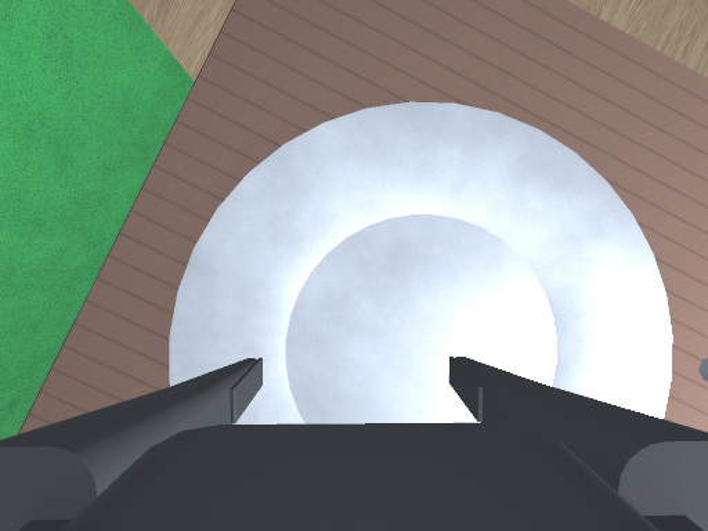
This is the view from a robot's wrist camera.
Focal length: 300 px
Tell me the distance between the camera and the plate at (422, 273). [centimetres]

16.5 centimeters.

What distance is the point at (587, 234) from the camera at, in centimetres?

16.1 centimeters.

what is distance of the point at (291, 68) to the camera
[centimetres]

16.5 centimeters.

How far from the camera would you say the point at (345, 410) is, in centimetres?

16.5 centimeters.

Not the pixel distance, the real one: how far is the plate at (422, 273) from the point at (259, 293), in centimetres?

8.8 centimeters.

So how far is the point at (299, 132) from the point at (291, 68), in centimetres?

3.5 centimeters.

